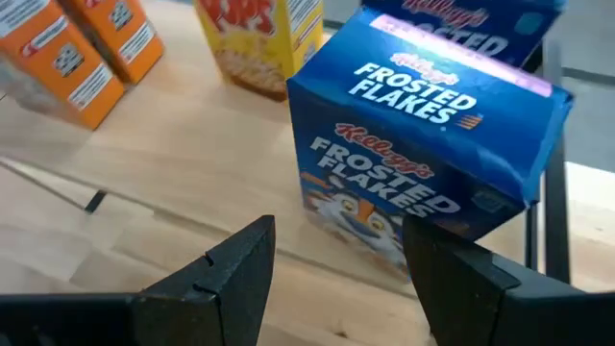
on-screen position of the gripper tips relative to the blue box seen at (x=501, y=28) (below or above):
below
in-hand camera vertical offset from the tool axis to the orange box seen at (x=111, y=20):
8.0 cm up
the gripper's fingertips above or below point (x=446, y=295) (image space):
above
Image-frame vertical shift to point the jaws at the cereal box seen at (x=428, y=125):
up
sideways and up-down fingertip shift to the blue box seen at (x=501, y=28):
6.1 cm to the right, 6.6 cm up
